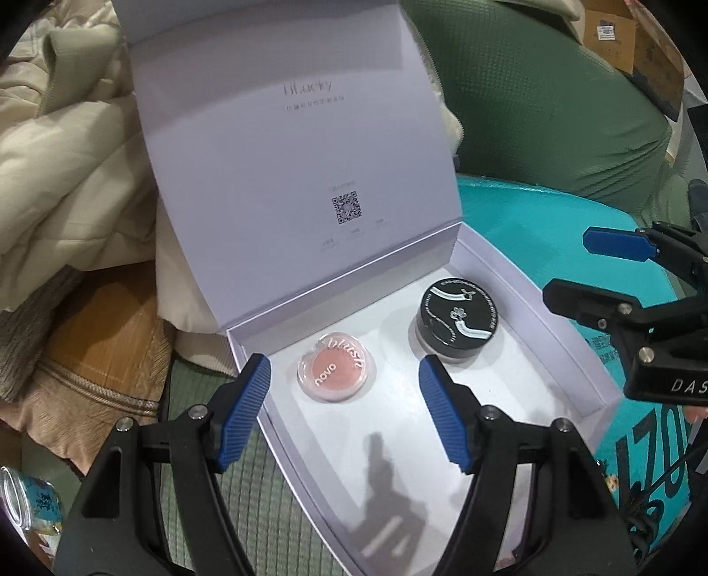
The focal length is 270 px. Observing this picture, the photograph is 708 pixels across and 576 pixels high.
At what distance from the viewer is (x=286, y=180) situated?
0.524ft

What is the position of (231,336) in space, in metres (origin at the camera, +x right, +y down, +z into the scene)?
(-0.079, 0.035, 0.174)

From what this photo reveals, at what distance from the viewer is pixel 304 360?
0.203 m

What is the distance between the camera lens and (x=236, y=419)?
0.251ft

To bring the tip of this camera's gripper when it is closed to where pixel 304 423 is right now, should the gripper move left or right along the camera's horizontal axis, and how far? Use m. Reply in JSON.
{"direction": "left", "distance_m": 0.030}

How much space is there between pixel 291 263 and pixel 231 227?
4.6cm

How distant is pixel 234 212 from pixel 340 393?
0.472 ft

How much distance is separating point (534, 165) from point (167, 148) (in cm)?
53.8

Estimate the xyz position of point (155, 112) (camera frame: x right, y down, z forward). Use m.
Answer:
(-0.118, -0.106, 0.111)

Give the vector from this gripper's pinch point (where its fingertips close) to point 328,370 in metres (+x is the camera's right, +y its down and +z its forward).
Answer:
(-0.012, 0.029, 0.067)

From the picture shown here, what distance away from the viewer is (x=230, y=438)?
70 mm

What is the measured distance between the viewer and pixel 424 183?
201 mm

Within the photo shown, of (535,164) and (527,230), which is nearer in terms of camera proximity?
(527,230)

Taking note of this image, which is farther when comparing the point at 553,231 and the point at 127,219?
the point at 553,231

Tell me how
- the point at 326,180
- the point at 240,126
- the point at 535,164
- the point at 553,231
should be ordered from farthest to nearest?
the point at 535,164 → the point at 553,231 → the point at 326,180 → the point at 240,126

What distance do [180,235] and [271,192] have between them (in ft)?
0.207

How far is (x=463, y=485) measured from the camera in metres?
0.144

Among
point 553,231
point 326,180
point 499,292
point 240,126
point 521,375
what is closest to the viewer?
point 240,126

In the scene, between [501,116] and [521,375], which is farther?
[501,116]

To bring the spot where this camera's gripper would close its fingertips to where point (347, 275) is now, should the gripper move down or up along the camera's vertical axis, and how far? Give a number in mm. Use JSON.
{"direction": "up", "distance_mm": 42}

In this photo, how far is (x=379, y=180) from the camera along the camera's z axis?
0.607 ft

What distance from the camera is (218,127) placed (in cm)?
13.3

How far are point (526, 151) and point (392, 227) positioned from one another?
37.8 cm

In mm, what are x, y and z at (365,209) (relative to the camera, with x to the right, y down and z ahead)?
(14, -53, 187)

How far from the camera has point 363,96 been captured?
161 mm

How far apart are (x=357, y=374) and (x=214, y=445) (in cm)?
14.1

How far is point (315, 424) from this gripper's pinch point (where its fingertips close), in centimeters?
8.7
